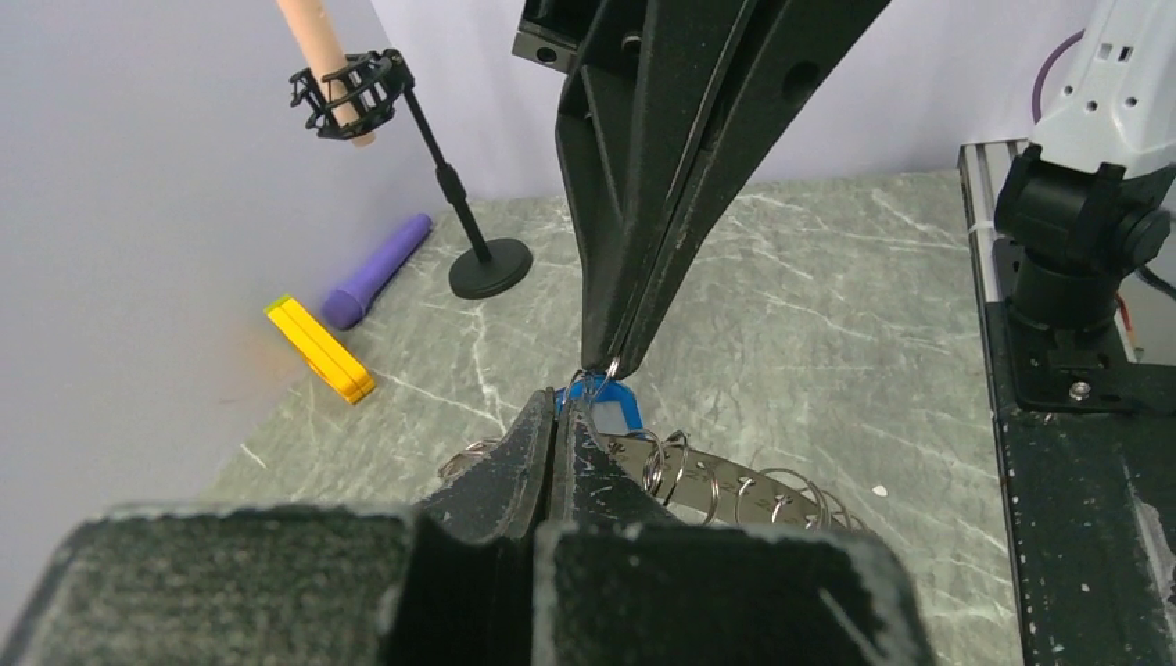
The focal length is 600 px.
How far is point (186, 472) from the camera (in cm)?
60.9
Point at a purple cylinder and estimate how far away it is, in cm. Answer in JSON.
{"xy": [352, 297], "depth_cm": 75.5}
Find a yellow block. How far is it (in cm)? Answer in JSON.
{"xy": [332, 364], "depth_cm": 63.7}
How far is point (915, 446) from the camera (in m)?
0.43
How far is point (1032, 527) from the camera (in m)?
0.37
